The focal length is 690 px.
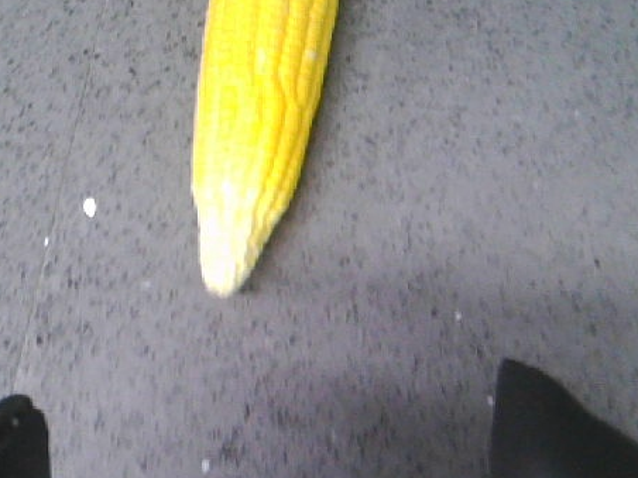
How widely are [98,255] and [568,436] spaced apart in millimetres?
213

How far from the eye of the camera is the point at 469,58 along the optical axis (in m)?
0.31

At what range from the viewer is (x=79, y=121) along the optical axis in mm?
287

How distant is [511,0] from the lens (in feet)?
1.05

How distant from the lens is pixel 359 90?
30.1cm

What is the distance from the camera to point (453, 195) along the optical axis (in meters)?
0.29

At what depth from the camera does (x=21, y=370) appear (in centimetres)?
25.4

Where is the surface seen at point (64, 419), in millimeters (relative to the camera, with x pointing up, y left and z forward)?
(-67, 94, 250)

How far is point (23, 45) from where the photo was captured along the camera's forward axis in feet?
0.97

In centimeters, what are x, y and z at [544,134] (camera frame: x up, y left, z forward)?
(4.3, -9.3, 30.0)

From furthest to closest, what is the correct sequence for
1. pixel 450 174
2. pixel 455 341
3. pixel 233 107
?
pixel 450 174, pixel 455 341, pixel 233 107

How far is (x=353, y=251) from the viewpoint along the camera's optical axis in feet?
0.91

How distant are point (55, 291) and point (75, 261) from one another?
14mm

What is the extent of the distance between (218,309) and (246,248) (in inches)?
1.32

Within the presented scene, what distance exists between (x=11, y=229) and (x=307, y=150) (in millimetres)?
124

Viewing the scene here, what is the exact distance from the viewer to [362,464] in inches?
9.99

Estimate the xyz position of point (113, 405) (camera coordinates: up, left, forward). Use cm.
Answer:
(-6.2, 7.6, 25.3)

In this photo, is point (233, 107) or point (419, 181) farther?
point (419, 181)

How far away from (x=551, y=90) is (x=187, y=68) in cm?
15.6

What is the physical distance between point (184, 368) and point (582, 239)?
165 mm

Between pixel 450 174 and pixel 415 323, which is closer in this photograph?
pixel 415 323

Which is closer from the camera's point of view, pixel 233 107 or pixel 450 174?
pixel 233 107

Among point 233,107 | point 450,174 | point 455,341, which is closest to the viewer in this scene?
point 233,107
